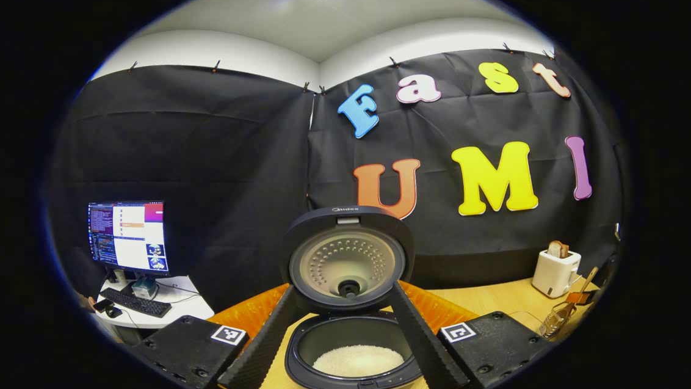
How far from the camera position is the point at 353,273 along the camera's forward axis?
11.66 inches

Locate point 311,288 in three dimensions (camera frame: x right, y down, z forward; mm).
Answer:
(-59, 186, 298)

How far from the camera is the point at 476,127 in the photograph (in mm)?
565

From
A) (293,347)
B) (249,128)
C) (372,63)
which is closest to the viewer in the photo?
(293,347)

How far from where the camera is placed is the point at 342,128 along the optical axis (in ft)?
3.142

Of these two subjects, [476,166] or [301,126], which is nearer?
[476,166]

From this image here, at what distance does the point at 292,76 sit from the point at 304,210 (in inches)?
49.85

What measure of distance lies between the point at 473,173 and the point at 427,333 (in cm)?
68.2

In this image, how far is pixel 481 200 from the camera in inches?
21.95

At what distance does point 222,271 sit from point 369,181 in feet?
2.708

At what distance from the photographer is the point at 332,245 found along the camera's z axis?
27.2 cm

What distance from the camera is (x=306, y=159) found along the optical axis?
103.0 centimetres

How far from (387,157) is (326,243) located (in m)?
0.632

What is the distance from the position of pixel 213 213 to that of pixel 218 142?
0.356m

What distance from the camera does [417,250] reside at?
0.674 m

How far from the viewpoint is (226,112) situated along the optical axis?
704 millimetres

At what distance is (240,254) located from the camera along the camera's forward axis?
752mm

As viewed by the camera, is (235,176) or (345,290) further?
(235,176)

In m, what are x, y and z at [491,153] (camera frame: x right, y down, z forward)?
(0.518, -0.173, 0.532)

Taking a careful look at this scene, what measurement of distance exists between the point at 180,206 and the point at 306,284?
2.291 ft

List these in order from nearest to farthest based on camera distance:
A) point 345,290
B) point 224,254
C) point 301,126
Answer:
1. point 345,290
2. point 224,254
3. point 301,126

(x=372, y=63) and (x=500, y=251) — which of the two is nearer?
(x=500, y=251)

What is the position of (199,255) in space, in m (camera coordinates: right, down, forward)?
(-0.646, 0.295, 0.634)
